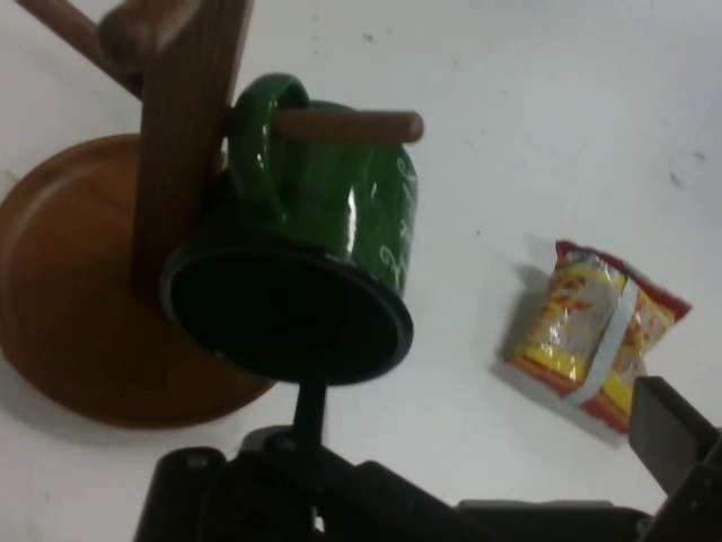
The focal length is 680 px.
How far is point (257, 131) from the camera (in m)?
0.205
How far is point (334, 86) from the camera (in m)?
0.426
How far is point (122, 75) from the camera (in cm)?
20.4
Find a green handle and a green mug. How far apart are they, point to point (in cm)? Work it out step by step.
Green handle: pixel (252, 147), depth ≈ 20.4 cm
Green mug: pixel (287, 279), depth ≈ 28.0 cm
Difference across the image ≈ 4.1 cm
Depth difference = 28.0 − 20.4 = 7.6 cm
Distance = √(difference across the image² + depth difference²) = √(4.1² + 7.6²) = 8.6 cm
